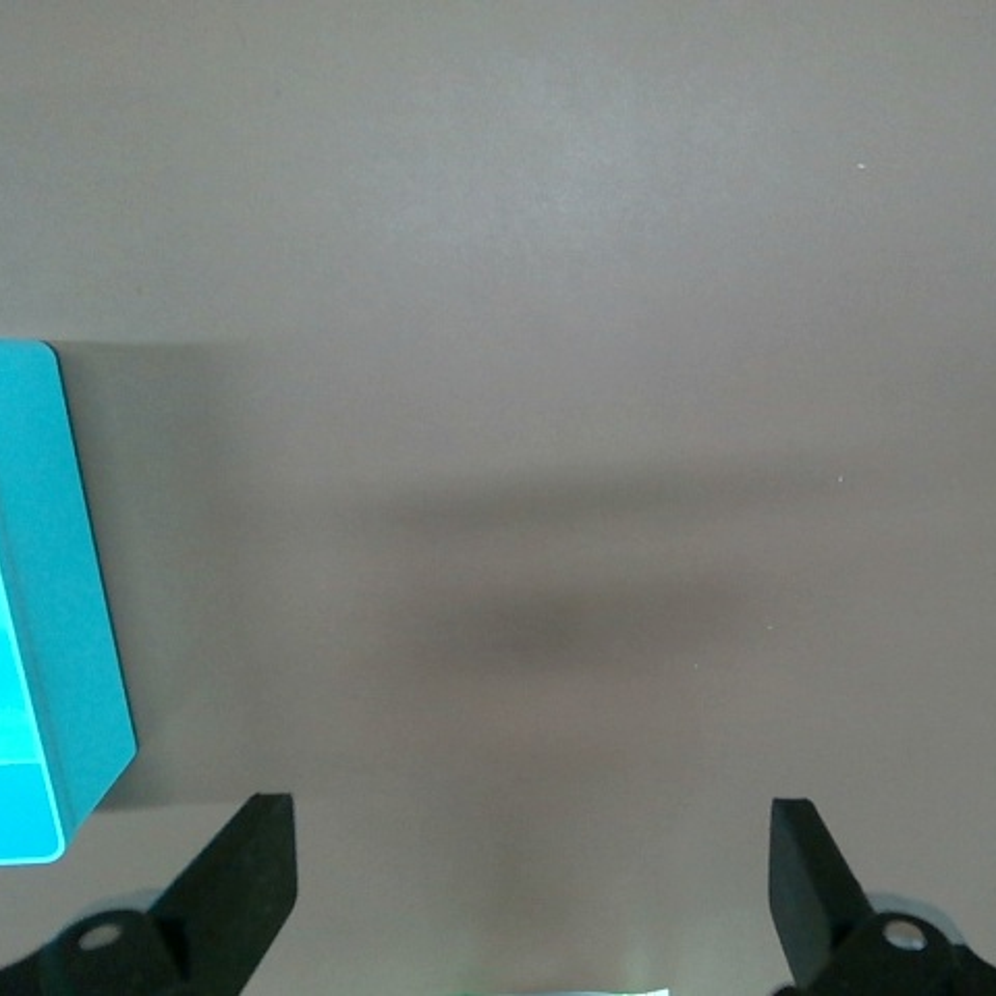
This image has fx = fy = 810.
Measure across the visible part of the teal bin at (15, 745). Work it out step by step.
Actual size ≈ 32.2 cm
Edge pixels: (26, 341), (26, 862)
Size in pixels = 862 − 341 = 521 px
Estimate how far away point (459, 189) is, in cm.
49.1
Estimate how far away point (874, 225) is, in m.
0.497
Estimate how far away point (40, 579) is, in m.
0.481
